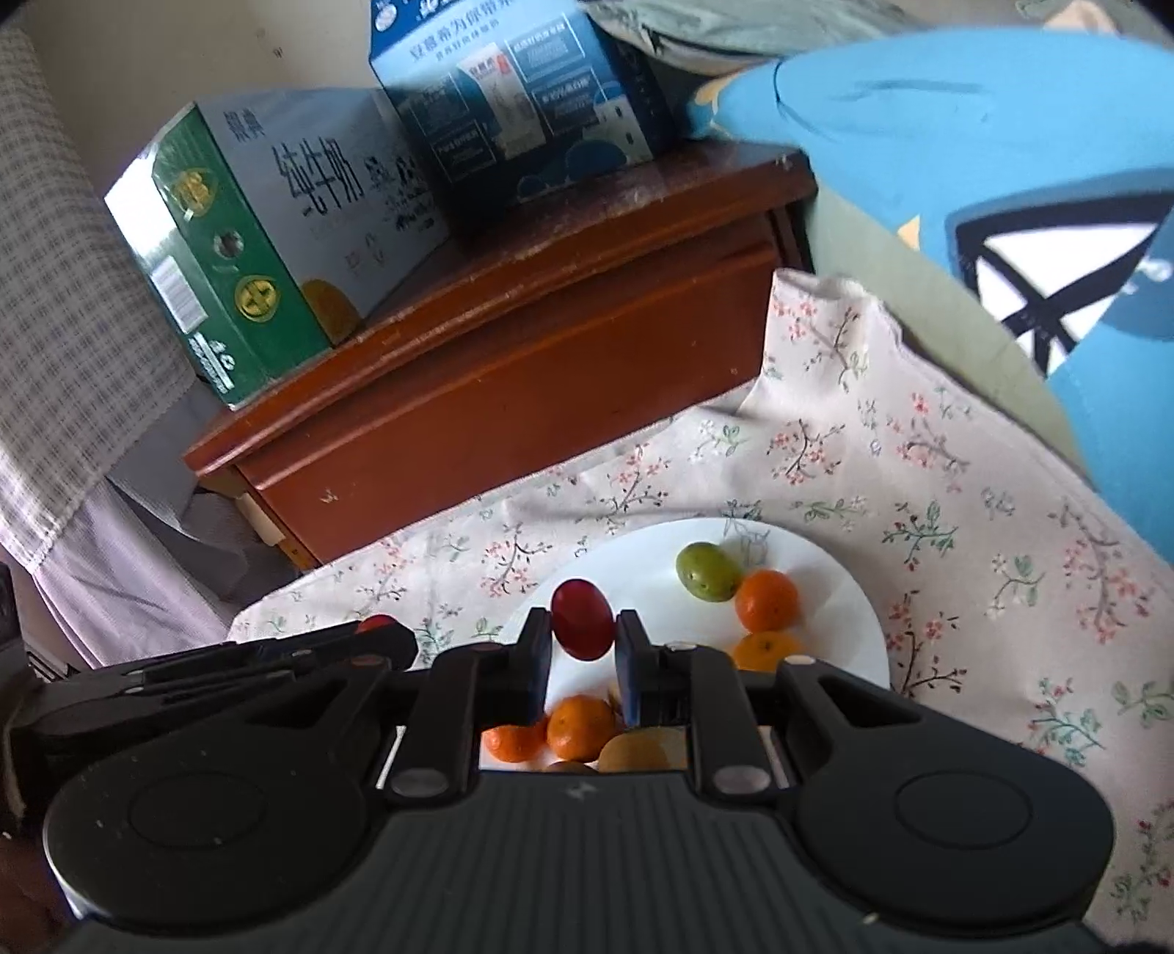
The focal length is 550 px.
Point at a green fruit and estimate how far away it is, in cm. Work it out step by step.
Location: (706, 571)
Edge pixels: (689, 592), (727, 554)
Apparent size = √((727 - 689)² + (592 - 554)²) = 54 px
Physical size ≈ 2.7 cm
Depth = focal length · physical size / apparent size = 550 · 2.7 / 54 = 27.5 cm
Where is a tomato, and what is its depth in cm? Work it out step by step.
Location: (585, 621)
Edge pixels: (578, 579), (588, 660)
Apparent size = √((588 - 578)² + (660 - 579)²) = 82 px
Physical size ≈ 2.2 cm
Depth = focal length · physical size / apparent size = 550 · 2.2 / 82 = 14.8 cm
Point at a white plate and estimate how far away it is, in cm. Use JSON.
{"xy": [633, 568], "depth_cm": 30.6}
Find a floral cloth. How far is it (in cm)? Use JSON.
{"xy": [1025, 610], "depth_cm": 17.2}
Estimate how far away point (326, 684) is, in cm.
8.1
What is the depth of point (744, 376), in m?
0.368
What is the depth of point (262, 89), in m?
0.258
